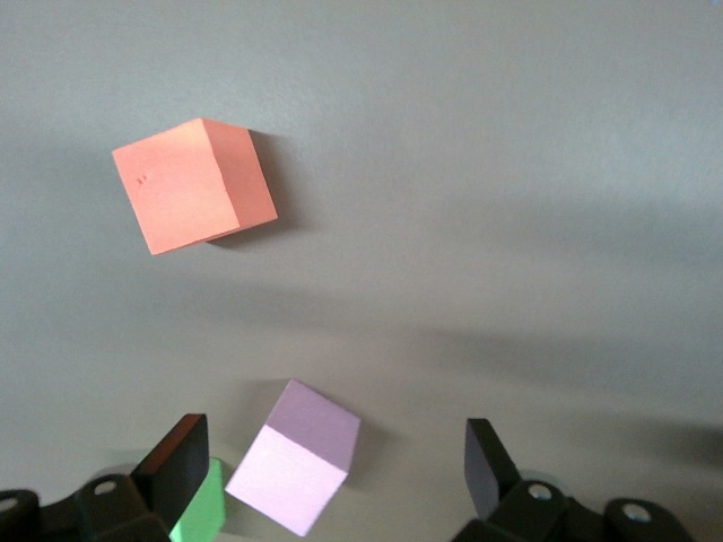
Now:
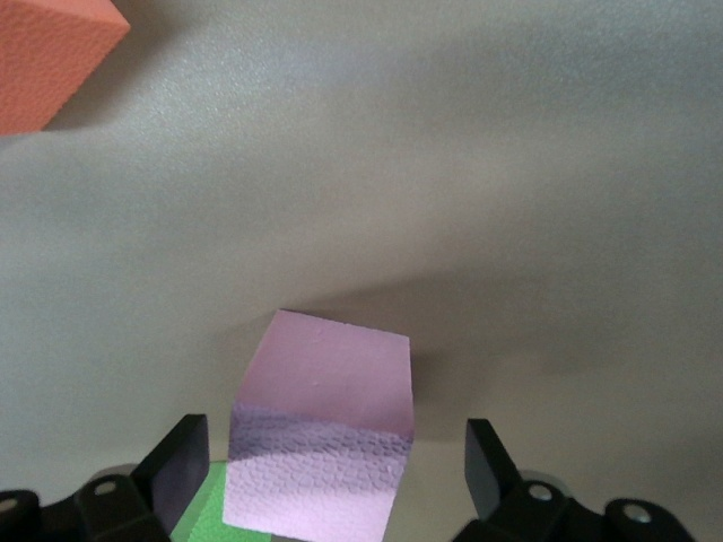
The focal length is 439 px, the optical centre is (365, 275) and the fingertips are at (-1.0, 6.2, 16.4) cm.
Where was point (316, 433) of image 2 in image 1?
[299, 456]
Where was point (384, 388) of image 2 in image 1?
[339, 444]
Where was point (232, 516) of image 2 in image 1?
[237, 487]
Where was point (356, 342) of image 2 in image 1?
[331, 413]
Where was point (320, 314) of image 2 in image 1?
[315, 389]
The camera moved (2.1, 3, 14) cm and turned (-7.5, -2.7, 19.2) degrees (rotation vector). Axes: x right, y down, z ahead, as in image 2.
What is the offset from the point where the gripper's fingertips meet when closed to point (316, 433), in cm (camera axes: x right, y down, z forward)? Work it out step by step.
In image 1: (299, 456)
Lens distortion: small
Without the rotation = (299, 456) rotated by (7.5, 2.7, -19.2) degrees = (373, 400)
Parallax in x = 373 - 316 = 57 px
Pixels from centre = 373 - 365 = 8 px
Depth = (focal length · move right - pixels from centre · move ahead) / parallax = (439 · 2.1 - 8 · 14) / 57 = (921.9 - 112) / 57 = 809.9 / 57 = 14.2 cm
Right of the camera = (x - centre x) · depth / focal length = (316 - 365) · 14.2 / 439 = -1.6 cm
Down from the camera = (y - centre y) · depth / focal length = (433 - 275) · 14.2 / 439 = 5.1 cm
From the fingertips = (right, down, depth) - fingertips = (-1.6, 5.1, 14.2) - (-1.0, 6.2, 16.4) = (-0.6, -1.1, -2.2) cm
If I closed now, would that point be between the fingertips? maybe
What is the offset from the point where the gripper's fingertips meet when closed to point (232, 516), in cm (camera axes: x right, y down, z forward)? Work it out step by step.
In image 1: (237, 487)
Lens distortion: small
Without the rotation = (237, 487) rotated by (7.5, 2.7, -19.2) degrees = (328, 444)
Parallax in x = 328 - 232 = 96 px
Pixels from centre = 328 - 365 = -37 px
Depth = (focal length · move right - pixels from centre · move ahead) / parallax = (439 · 2.1 - (-37) · 14) / 96 = (921.9 - (-518)) / 96 = 1439.9 / 96 = 15.0 cm
Right of the camera = (x - centre x) · depth / focal length = (232 - 365) · 15.0 / 439 = -4.5 cm
Down from the camera = (y - centre y) · depth / focal length = (516 - 275) · 15.0 / 439 = 8.2 cm
From the fingertips = (right, down, depth) - fingertips = (-4.5, 8.2, 15.0) - (-1.0, 6.2, 16.4) = (-3.5, 2.0, -1.4) cm
If I closed now, would that point be between the fingertips? no
